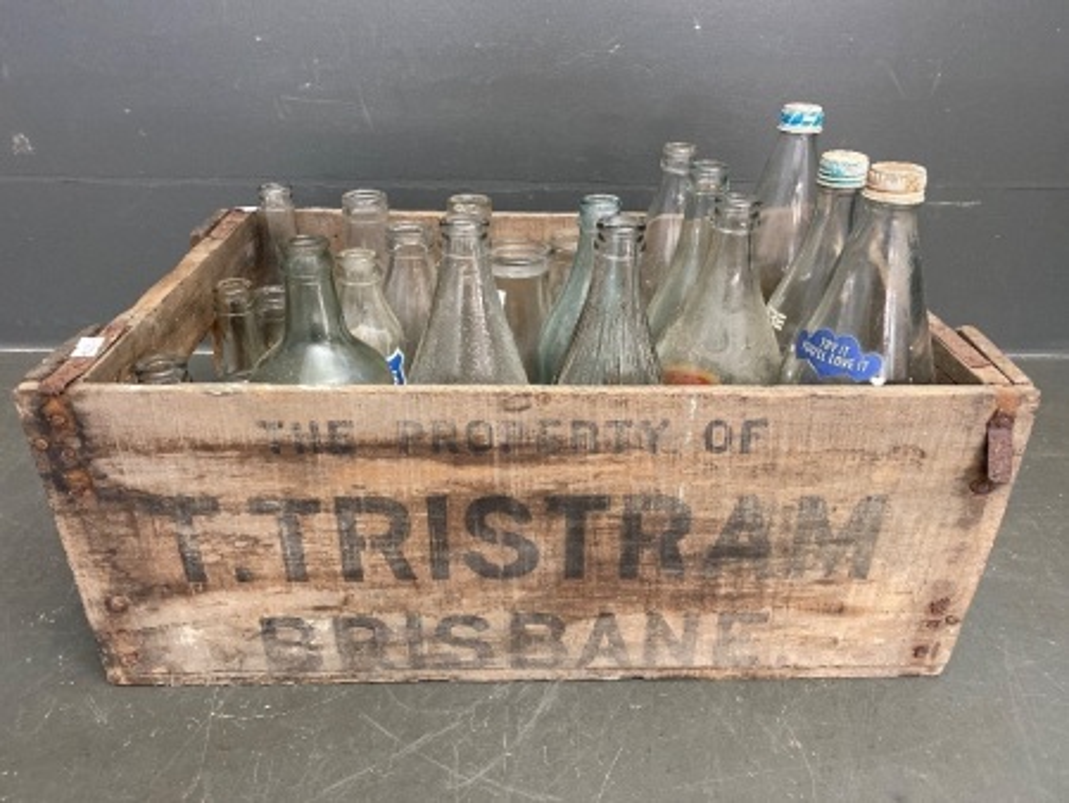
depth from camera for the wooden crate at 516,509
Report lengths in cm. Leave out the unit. 62.9
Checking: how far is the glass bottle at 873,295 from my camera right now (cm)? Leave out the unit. 66.4
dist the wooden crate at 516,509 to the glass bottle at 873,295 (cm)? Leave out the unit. 21.6
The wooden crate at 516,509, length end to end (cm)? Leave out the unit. 47.0
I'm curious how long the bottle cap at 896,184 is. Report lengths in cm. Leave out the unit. 2.9
